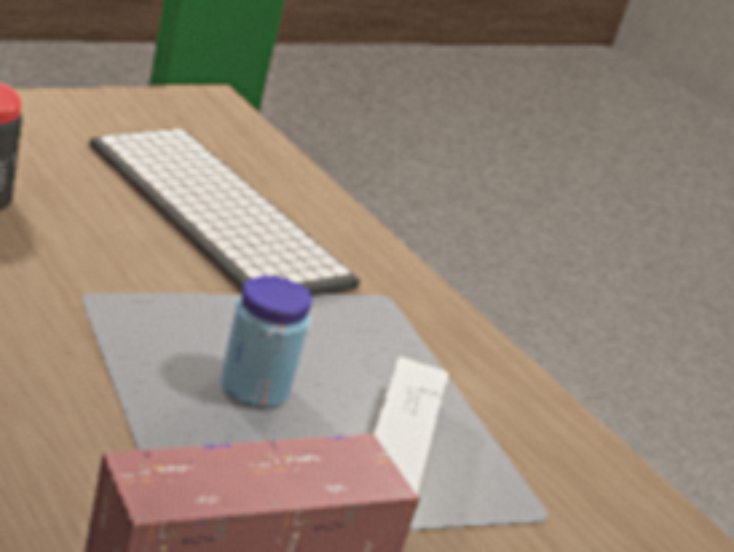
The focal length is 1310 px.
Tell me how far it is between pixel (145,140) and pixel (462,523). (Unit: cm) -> around 66.3 cm
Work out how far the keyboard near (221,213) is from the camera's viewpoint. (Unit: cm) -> around 140.3 cm
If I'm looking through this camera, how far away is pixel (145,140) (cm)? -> around 152.0 cm
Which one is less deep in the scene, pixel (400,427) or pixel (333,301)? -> pixel (400,427)
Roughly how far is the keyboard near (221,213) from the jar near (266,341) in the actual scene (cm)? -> around 33.5 cm
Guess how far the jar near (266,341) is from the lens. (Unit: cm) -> around 110.0 cm
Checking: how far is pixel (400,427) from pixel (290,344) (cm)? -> around 11.5 cm
